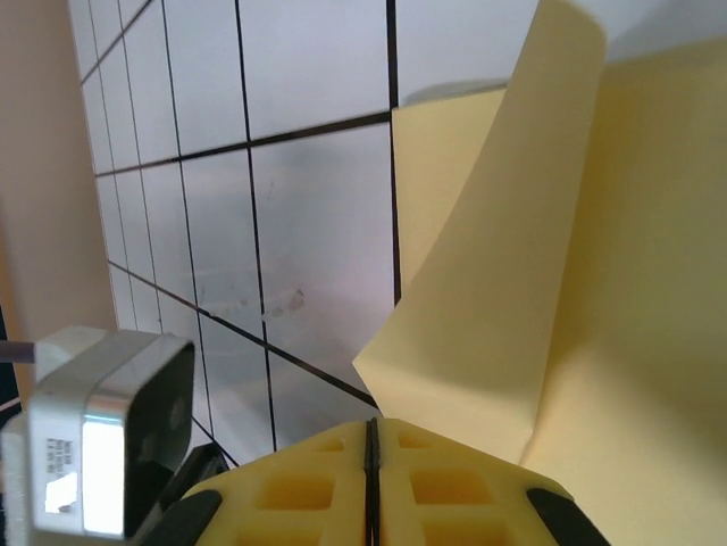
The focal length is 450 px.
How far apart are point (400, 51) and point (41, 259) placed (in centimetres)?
56.4

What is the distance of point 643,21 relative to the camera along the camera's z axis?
8.3 cm

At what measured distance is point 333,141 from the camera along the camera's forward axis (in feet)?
0.531

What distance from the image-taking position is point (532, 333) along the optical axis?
4.25 inches

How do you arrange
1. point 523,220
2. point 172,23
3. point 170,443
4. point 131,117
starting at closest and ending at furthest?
point 523,220 < point 170,443 < point 172,23 < point 131,117

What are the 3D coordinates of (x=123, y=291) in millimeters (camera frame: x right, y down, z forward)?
(-272, 16, 505)

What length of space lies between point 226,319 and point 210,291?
0.082 feet

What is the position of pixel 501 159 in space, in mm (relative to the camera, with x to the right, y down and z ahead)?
(33, -28, 106)

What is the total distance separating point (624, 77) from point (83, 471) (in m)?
0.151

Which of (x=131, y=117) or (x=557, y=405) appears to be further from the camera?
(x=131, y=117)

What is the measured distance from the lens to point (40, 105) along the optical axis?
50.9cm

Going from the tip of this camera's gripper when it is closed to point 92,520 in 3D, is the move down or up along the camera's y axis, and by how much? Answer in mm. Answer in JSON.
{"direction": "down", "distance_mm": 28}

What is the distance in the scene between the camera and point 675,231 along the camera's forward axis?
0.084 meters

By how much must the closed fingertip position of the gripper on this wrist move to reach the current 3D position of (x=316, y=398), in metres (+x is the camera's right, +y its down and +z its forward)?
(-0.023, 0.020, 0.108)

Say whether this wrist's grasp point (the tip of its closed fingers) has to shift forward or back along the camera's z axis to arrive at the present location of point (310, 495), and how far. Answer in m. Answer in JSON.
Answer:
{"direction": "back", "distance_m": 0.022}

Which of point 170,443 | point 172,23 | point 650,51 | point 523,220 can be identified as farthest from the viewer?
point 172,23

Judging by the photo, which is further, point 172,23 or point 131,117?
point 131,117

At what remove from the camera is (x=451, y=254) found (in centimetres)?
11.7

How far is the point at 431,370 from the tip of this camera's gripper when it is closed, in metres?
0.031

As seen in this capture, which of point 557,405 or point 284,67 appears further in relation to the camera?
point 284,67

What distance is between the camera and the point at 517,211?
10.5 cm

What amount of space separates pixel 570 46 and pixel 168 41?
10.27 inches

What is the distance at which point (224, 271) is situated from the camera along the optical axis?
0.260 meters

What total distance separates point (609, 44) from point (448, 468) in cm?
8.6

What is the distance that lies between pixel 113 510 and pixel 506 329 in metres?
0.110

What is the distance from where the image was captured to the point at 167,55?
277 mm

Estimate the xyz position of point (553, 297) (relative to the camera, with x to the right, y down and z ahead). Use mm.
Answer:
(44, 4, 102)
